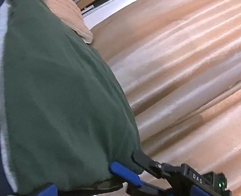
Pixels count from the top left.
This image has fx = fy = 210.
1. Is pixel x=192, y=123 set back farther from the camera than pixel x=176, y=27?
no
2. Is pixel x=102, y=51 set back farther from the camera than pixel x=212, y=33?
yes
3. Is pixel x=139, y=6 set back farther from the camera than pixel x=174, y=28?
yes
4. Compute the depth of pixel x=60, y=2 in camera coordinates. No need to be exact. Spell it out.
one hundred forty-five centimetres
